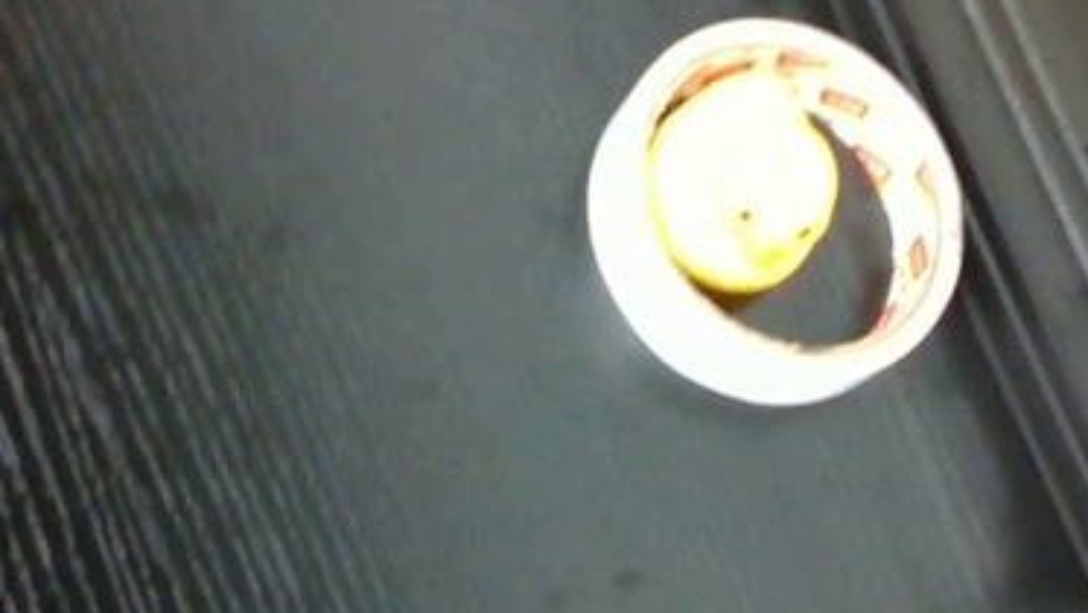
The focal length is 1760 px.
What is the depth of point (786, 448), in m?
0.43
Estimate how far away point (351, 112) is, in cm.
41.3
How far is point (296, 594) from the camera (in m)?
0.38
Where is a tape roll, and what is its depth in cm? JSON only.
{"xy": [850, 94], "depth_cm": 45.0}
